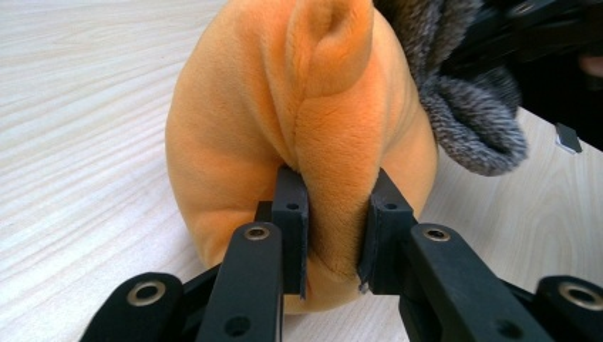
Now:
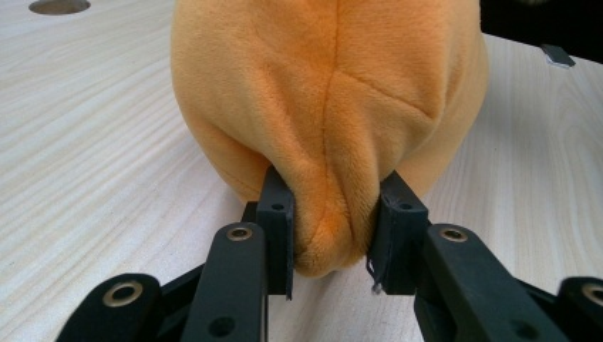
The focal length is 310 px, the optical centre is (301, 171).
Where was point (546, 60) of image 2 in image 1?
[555, 140]
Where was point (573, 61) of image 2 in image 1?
[581, 148]
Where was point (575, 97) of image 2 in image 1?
[567, 186]
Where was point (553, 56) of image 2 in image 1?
[563, 137]
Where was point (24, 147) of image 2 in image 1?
[48, 120]
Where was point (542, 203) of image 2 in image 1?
hidden
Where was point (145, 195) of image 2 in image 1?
[136, 190]
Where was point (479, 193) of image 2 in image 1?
hidden
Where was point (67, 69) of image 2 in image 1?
[103, 51]
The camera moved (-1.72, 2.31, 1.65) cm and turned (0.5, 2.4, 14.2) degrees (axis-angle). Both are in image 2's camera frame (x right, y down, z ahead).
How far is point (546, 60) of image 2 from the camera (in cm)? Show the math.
Same point in image 1: (555, 140)
Lens distortion: small
Without the rotation = (555, 140) rotated by (-0.5, -2.4, -14.2) degrees = (519, 86)
Disparity in x = 519 - 546 = -27 px
Pixels from centre = 519 - 301 = 218 px
Depth = (focal length * move right - pixels from centre * move ahead) / disparity = (310 * (-1.72) - 218 * 1.65) / (-27) = (-533.2 - 359.7) / (-27) = -892.9 / (-27) = 33.1 cm
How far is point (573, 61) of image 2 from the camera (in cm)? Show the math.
Same point in image 1: (581, 148)
Lens distortion: small
Without the rotation = (581, 148) rotated by (-0.5, -2.4, -14.2) degrees = (545, 88)
Disparity in x = 545 - 573 = -28 px
Pixels from centre = 545 - 301 = 244 px
Depth = (focal length * move right - pixels from centre * move ahead) / disparity = (310 * (-1.72) - 244 * 1.65) / (-28) = (-533.2 - 402.6) / (-28) = -935.8 / (-28) = 33.4 cm
